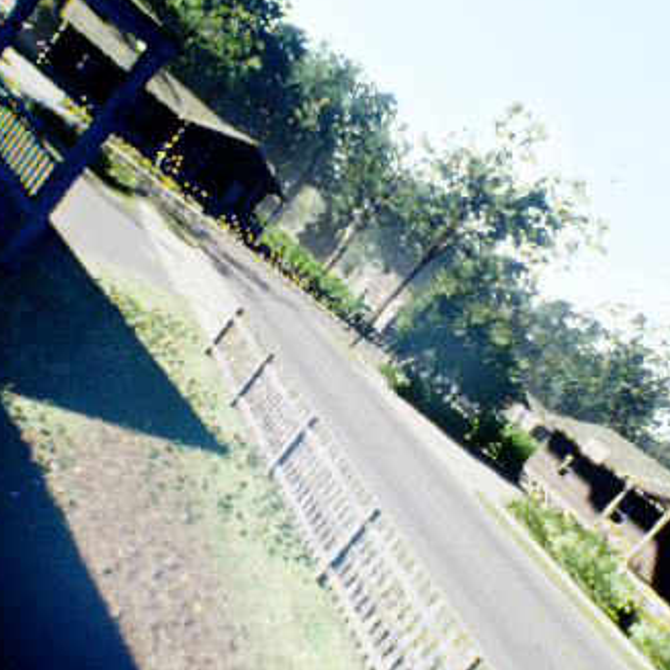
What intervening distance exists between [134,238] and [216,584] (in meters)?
16.1

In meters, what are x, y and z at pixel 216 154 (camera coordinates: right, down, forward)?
(-10.44, -15.84, 61.42)

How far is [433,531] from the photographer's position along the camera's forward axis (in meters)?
15.1

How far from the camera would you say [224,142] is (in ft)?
185

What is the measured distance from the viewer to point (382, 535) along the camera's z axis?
8133 millimetres

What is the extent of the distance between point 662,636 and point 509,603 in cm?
913

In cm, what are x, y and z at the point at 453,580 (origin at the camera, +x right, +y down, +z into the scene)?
(242, 501, 1276)

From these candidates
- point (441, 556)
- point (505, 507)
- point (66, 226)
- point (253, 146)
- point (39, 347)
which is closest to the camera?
point (39, 347)

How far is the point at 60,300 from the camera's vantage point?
1131 cm

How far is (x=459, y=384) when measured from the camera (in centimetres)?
4054

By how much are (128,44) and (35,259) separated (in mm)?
53811

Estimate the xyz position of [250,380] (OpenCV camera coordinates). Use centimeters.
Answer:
(-158, 92, 1271)

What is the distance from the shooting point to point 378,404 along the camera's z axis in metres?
27.0

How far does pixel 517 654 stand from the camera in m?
11.4

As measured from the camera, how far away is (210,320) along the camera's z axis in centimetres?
1781

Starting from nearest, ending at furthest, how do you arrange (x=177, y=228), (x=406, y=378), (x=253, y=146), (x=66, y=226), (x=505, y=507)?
1. (x=66, y=226)
2. (x=505, y=507)
3. (x=177, y=228)
4. (x=406, y=378)
5. (x=253, y=146)

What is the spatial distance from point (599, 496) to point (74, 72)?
165 ft

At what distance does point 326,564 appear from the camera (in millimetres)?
8448

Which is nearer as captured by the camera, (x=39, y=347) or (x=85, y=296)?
(x=39, y=347)

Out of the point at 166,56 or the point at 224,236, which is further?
the point at 224,236

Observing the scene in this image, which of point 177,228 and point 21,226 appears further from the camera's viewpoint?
point 177,228

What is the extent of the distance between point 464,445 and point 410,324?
7.78 meters

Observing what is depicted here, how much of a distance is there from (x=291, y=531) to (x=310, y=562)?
2.57 ft
